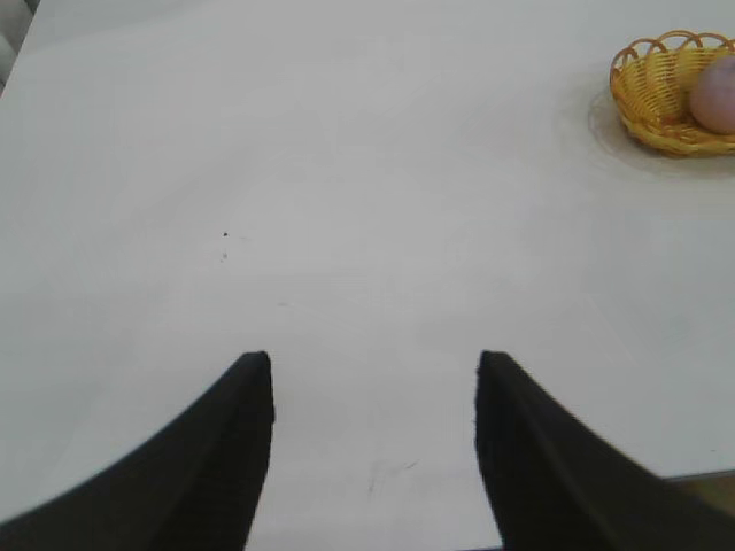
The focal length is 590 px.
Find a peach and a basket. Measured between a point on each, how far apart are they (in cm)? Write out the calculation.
Peach: pixel (717, 95), depth ~ 43.1 cm
Basket: pixel (649, 98), depth ~ 47.4 cm
Difference across the image ~ 3.1 cm
Depth difference = 47.4 - 43.1 = 4.3 cm
Straight-line distance = sqrt(difference across the image**2 + depth difference**2) = sqrt(3.1**2 + 4.3**2) = 5.3 cm
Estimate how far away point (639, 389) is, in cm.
34.7
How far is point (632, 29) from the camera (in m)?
0.57
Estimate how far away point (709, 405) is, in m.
0.34
